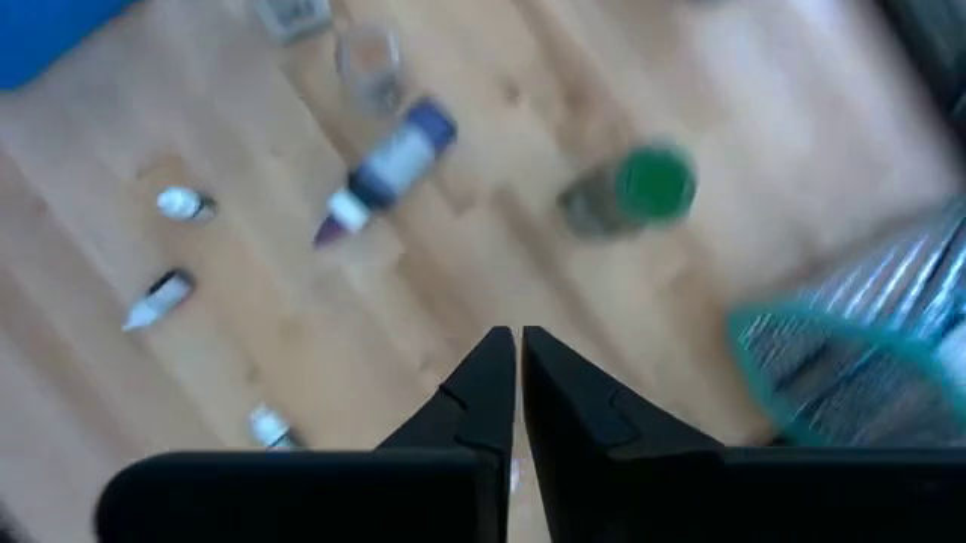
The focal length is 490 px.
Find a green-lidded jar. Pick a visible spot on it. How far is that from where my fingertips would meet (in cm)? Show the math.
Where the fingertips would meet: pixel (528, 354), depth ≈ 10.9 cm
Green-lidded jar: pixel (631, 193), depth ≈ 25.3 cm
Forward = object depth - fingertip depth = 25.3 - 10.9 = 14.4 cm
Right of the fingertips ≈ 6.7 cm
Down from the fingertips ≈ -5.8 cm
Total distance = √(forward² + right² + down²) = √(14.4² + 6.7² + (-5.8)²) = 16.9 cm
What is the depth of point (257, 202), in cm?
33.8
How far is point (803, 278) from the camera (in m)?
0.375
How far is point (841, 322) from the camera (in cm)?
26.3
